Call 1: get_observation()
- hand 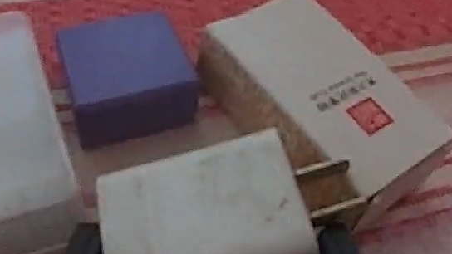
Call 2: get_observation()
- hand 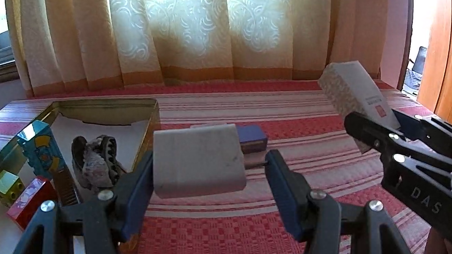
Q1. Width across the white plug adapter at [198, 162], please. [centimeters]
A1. 4.6 cm

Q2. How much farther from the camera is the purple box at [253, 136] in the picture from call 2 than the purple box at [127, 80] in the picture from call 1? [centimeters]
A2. 11.2 cm

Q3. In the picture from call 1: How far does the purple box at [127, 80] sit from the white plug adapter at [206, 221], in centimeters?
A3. 5.6 cm

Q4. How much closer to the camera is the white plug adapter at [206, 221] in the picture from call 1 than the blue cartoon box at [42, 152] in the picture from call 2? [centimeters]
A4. 6.5 cm

